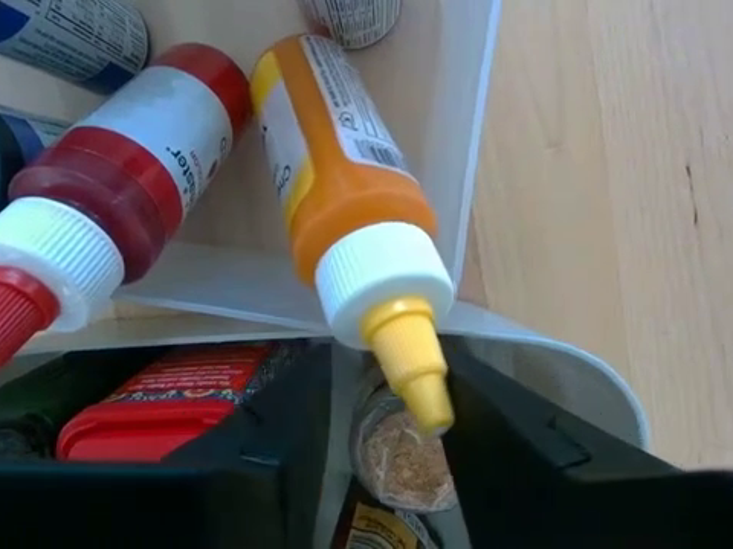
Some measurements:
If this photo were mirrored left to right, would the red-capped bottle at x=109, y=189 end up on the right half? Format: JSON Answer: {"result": "yes"}
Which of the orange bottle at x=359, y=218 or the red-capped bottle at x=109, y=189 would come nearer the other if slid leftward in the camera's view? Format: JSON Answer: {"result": "the orange bottle"}
